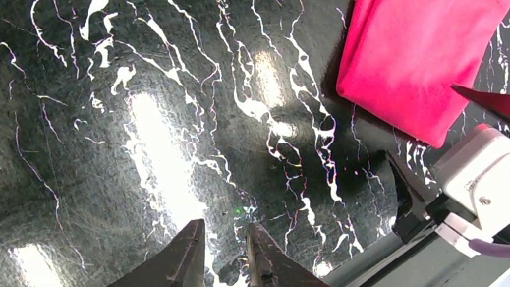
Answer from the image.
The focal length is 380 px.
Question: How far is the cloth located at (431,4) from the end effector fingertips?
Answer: about 33.2 cm

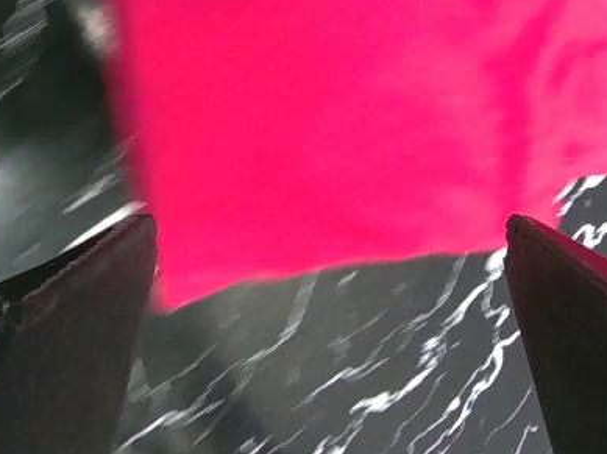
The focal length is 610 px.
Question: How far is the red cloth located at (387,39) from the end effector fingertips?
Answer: about 10.3 cm

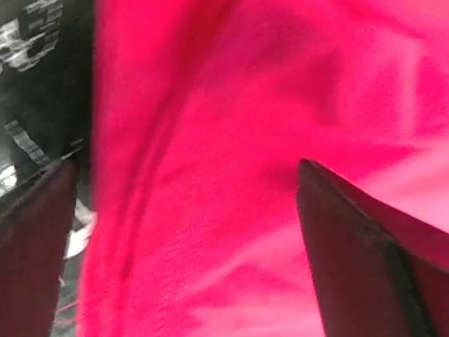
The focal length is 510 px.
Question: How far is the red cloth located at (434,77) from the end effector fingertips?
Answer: about 7.6 cm

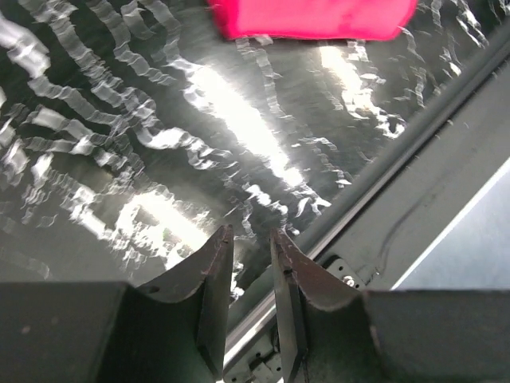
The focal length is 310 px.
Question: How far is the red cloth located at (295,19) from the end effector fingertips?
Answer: about 21.1 cm

